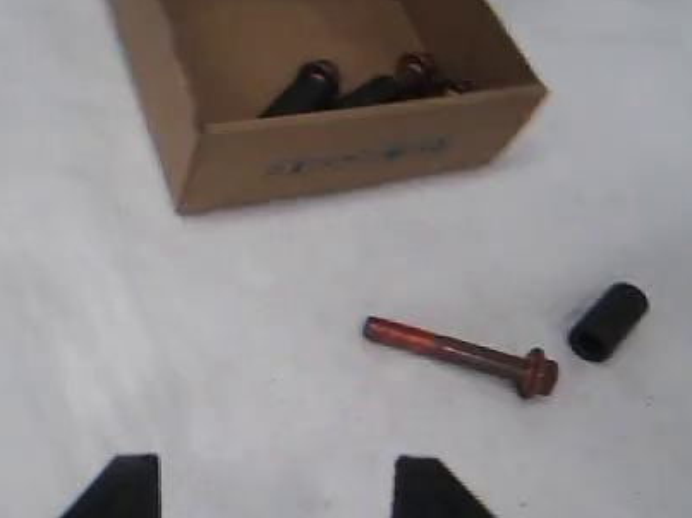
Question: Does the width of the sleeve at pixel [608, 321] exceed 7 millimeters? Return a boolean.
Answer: true

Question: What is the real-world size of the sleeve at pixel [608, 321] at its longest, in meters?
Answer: around 0.037 meters

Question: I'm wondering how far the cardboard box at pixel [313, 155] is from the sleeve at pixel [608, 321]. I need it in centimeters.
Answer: around 13.2 centimeters

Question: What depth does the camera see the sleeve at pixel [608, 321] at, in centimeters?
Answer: around 33.2 centimeters

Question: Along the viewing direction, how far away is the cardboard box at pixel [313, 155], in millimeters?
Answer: around 324 millimeters

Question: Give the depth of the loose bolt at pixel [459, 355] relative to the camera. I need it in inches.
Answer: around 12.4 inches

